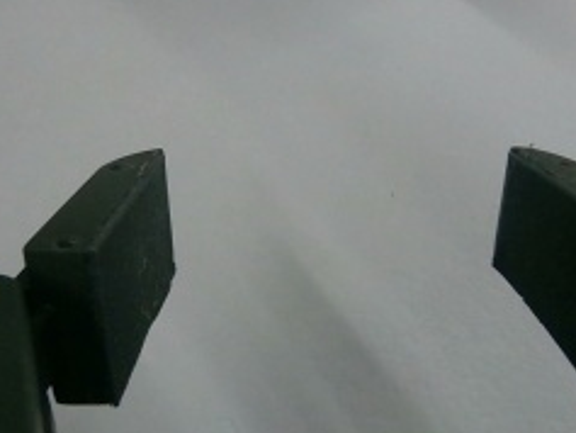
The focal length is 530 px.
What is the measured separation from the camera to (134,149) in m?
0.18

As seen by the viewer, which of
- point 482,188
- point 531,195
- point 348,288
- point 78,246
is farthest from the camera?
point 482,188

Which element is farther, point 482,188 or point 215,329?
point 482,188

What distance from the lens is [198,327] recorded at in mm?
151

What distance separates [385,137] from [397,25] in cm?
6.2

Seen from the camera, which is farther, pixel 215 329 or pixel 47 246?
pixel 215 329

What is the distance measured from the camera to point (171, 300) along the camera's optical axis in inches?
6.07

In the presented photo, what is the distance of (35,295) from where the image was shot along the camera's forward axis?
0.243ft

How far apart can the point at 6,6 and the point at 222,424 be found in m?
0.18

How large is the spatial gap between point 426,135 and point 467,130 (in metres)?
0.02

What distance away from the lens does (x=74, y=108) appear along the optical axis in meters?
0.19

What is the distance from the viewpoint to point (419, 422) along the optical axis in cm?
14.1

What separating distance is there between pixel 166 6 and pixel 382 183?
0.390 ft

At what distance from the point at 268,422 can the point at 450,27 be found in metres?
0.17

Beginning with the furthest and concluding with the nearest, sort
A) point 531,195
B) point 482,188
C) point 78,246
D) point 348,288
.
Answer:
point 482,188
point 348,288
point 531,195
point 78,246

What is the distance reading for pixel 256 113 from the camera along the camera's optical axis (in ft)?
0.63

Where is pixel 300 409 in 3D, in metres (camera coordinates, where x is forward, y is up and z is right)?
(0.141, -0.051, 0.003)

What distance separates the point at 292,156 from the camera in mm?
183

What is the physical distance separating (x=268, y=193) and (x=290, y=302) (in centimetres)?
3.8

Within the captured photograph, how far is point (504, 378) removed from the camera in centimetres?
14.8

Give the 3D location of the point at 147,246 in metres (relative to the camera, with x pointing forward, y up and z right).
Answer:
(0.093, -0.005, -0.024)

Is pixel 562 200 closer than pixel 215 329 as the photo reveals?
Yes

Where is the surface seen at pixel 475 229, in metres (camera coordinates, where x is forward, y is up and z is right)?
(0.172, -0.004, 0.061)
